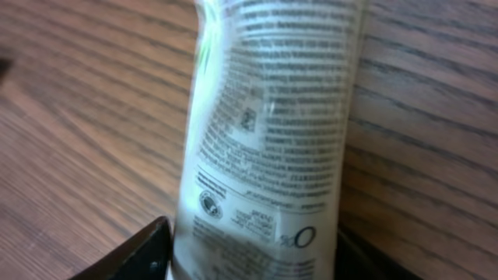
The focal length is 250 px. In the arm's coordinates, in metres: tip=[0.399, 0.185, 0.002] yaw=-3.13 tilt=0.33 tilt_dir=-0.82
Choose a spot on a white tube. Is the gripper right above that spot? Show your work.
White tube: pixel (257, 226)
Spot straight below the gripper: (246, 231)
Offset right in the picture ≈ 0.008 m
Offset up in the picture ≈ 0.014 m
Picture right, in the arm's axes = (cos(yaw), sin(yaw)) = (cos(-3.13), sin(-3.13)) = (-1.000, -0.012)
Picture up, in the arm's axes = (-sin(yaw), cos(yaw)) = (0.012, -1.000)
Move = offset right × picture right + offset up × picture up = 0.008 × (-1.000, -0.012) + 0.014 × (0.012, -1.000) = (-0.008, -0.014) m
Goal = tip + move = (0.399, 0.185) + (-0.008, -0.014) = (0.391, 0.171) m
Distance to move = √((-0.008)² + (-0.014)²) = 0.016 m
Lined up (within 0.02 m)? 0.016 < 0.02, so yes
